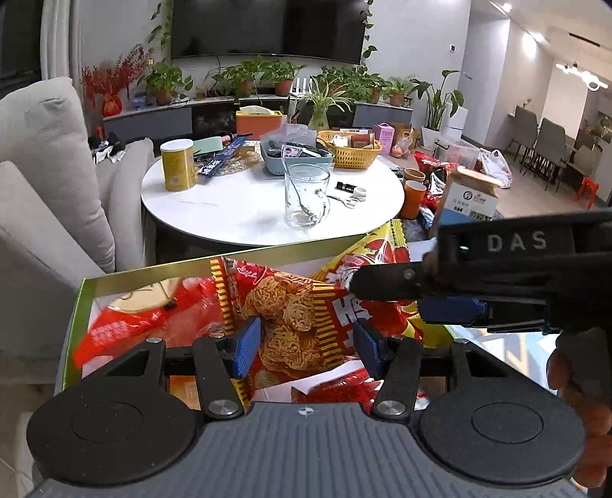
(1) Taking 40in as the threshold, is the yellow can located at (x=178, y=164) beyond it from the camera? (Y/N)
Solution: N
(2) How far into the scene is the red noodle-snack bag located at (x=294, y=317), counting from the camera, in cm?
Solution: 14cm
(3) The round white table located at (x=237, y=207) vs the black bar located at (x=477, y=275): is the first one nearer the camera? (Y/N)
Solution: N
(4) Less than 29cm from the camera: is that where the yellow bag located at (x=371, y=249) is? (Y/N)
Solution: Y
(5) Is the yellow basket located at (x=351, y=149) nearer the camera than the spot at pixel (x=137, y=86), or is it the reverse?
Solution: the yellow basket located at (x=351, y=149)
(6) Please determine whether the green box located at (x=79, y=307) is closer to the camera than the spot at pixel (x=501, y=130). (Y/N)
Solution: Y
